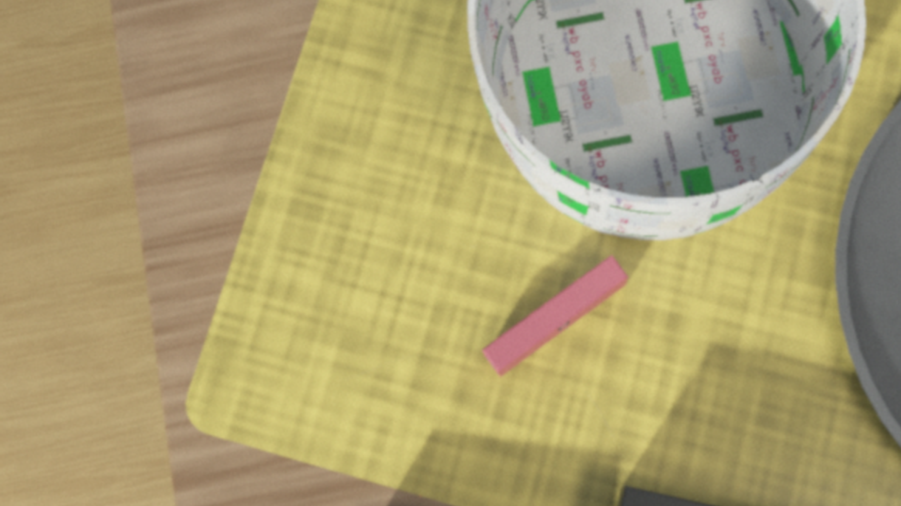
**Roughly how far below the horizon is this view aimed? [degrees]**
78 degrees

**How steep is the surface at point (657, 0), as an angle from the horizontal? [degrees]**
0 degrees

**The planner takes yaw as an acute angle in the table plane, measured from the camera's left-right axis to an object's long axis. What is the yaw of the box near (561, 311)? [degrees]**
35 degrees

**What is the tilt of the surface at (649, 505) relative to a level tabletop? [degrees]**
0 degrees

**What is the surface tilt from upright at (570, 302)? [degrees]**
90 degrees

